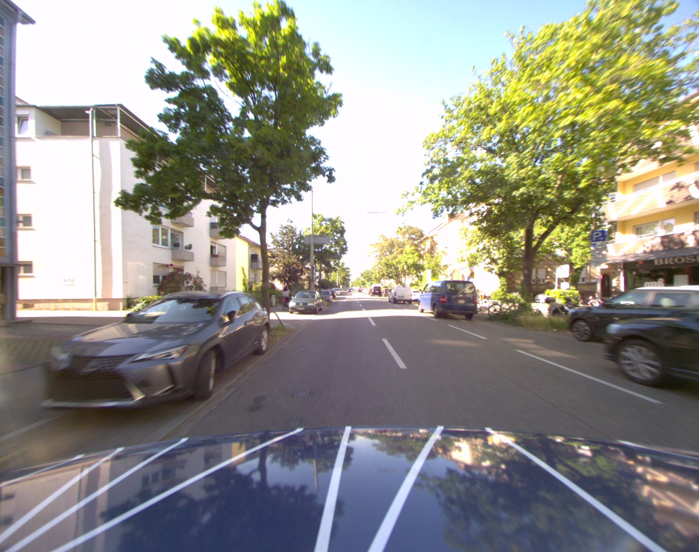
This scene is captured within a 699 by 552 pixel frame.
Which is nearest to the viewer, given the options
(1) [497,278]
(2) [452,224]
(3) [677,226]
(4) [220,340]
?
(4) [220,340]

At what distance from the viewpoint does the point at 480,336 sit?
28.7 feet

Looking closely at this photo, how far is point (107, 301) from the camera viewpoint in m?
16.1

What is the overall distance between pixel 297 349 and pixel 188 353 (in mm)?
4360

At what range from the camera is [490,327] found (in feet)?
36.7

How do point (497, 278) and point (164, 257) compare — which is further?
point (497, 278)

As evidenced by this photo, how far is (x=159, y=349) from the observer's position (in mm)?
3447

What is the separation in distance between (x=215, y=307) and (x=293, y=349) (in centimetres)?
329

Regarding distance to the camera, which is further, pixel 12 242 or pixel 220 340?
pixel 12 242

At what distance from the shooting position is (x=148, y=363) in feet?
10.4

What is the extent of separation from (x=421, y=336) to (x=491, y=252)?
86.4 feet

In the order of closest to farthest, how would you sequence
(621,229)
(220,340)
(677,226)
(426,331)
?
1. (220,340)
2. (426,331)
3. (677,226)
4. (621,229)

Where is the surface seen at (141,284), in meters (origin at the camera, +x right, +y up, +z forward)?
(-13.54, -0.54, 17.69)

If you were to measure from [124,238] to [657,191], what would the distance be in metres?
31.4

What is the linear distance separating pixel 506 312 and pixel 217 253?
26472mm

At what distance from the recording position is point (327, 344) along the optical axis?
802cm

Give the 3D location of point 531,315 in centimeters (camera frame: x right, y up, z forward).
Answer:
(731, -159, 1088)

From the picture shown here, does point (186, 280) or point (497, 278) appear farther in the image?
point (497, 278)

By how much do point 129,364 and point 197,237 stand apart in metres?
24.4

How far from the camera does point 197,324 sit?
5.42m

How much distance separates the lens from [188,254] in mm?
21615

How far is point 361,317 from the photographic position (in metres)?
14.5

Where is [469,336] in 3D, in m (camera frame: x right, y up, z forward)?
(3.90, -1.97, 8.78)
